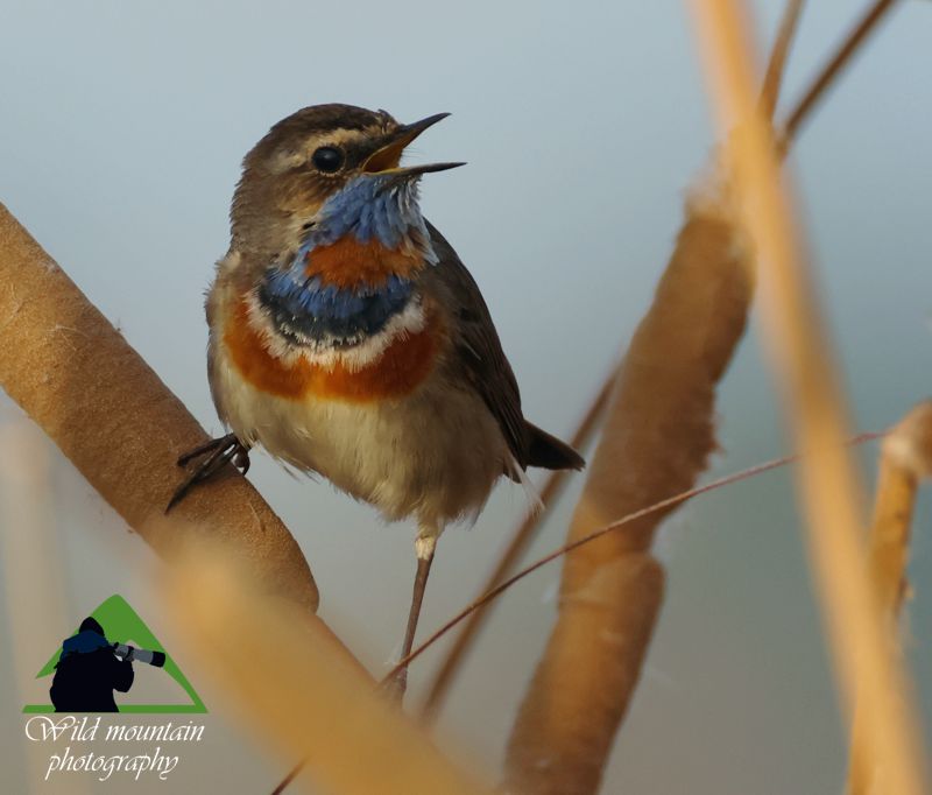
width of the bird seen at (360,337) - 55 mm
